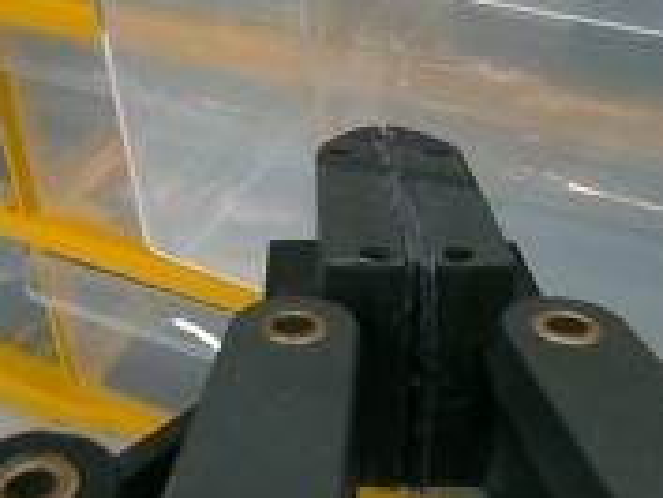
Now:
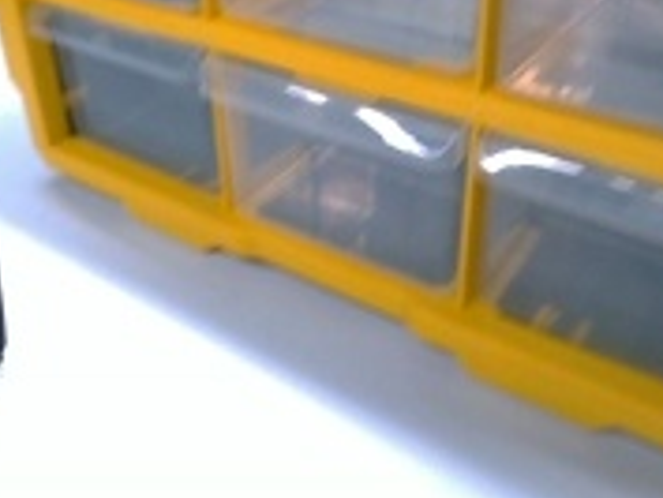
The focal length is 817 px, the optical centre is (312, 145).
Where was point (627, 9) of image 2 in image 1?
hidden
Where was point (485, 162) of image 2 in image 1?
hidden
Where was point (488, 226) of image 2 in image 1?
hidden
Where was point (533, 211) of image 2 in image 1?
hidden
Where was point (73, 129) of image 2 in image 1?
out of view
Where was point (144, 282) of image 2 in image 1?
out of view
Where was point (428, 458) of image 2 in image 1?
out of view
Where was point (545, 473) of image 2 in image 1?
out of view
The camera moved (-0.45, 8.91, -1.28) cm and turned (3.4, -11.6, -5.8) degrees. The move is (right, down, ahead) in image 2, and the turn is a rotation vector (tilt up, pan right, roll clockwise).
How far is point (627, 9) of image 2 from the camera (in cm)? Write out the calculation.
In image 1: hidden, so can't triangulate
Depth by eye ~ 23.2 cm
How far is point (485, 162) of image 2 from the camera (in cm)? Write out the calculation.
In image 1: hidden, so can't triangulate
Depth by eye ~ 27.2 cm
